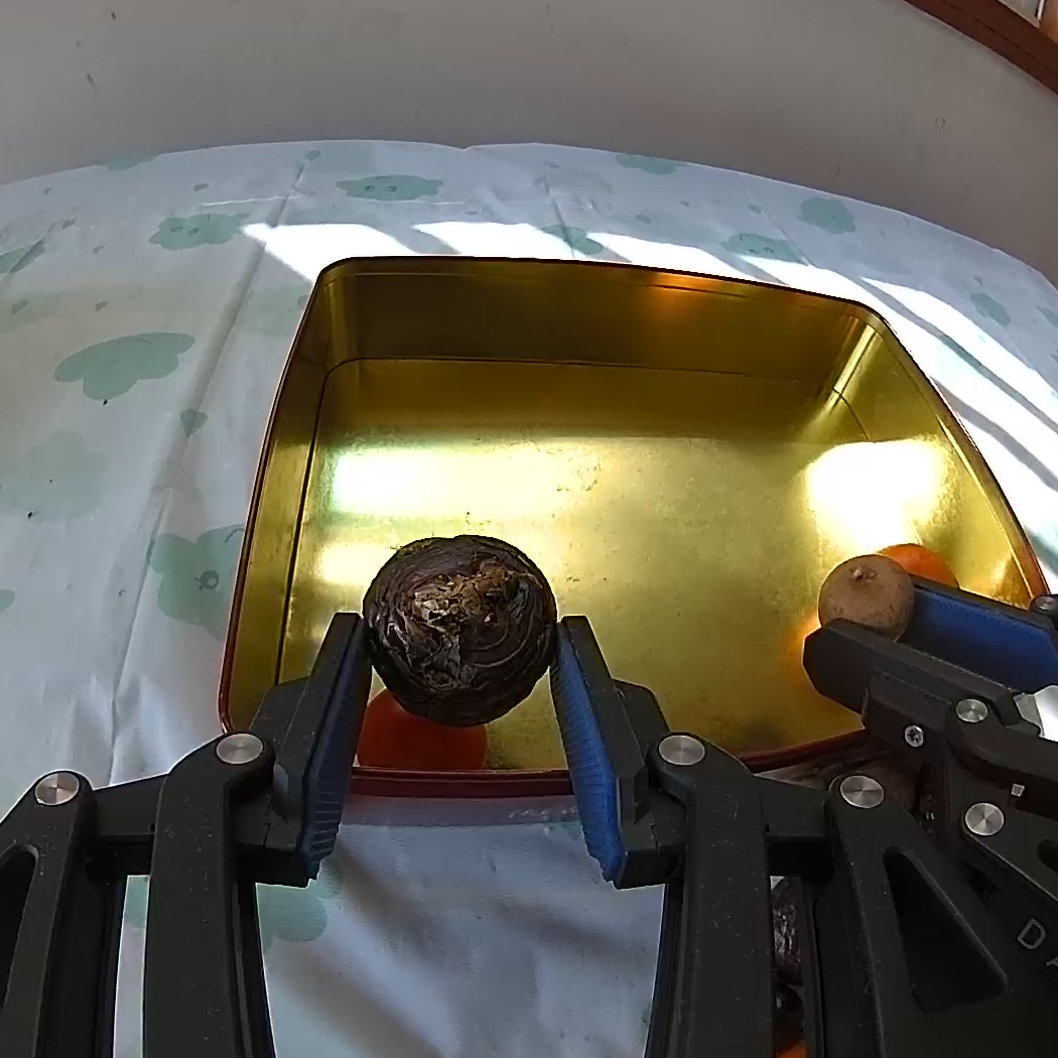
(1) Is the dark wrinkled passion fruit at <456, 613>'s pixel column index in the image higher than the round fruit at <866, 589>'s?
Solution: No
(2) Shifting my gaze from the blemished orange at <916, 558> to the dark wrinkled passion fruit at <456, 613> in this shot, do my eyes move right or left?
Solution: Left
